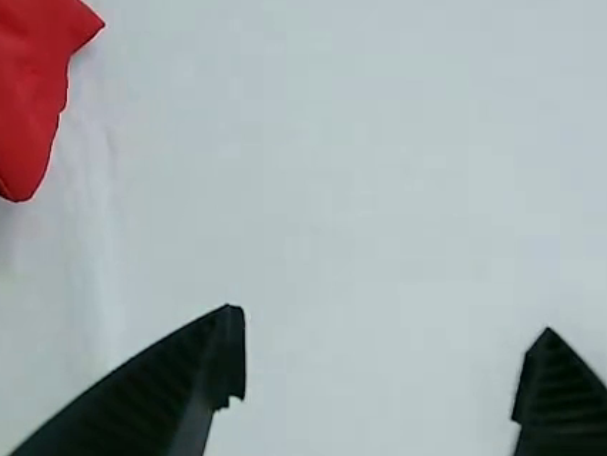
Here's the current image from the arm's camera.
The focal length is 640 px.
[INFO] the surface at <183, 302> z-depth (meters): 0.299
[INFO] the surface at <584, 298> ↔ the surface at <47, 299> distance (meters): 0.291
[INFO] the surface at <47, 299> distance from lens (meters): 0.279
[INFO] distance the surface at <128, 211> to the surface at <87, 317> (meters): 0.051
